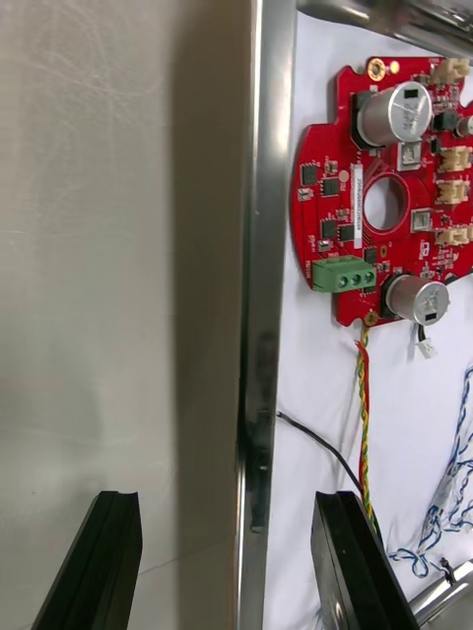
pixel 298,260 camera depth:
135mm.
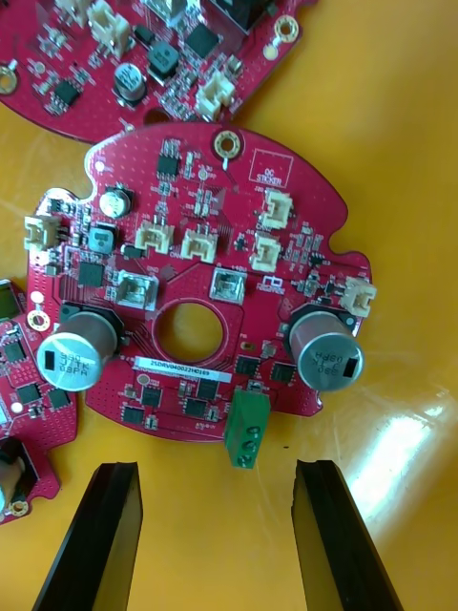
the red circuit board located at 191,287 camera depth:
101mm.
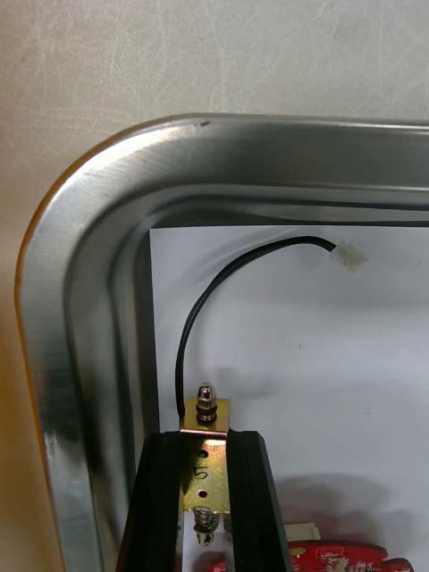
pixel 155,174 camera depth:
64mm.
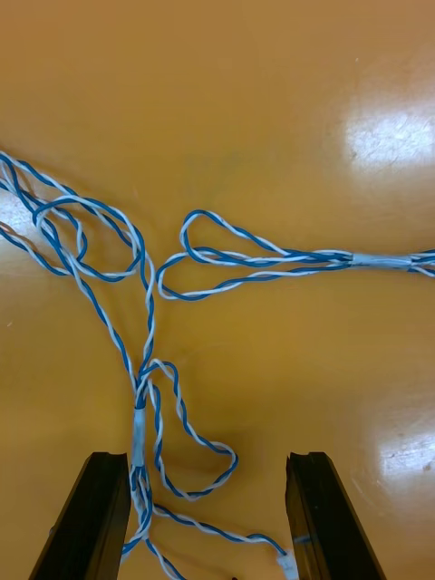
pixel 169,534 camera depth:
129mm.
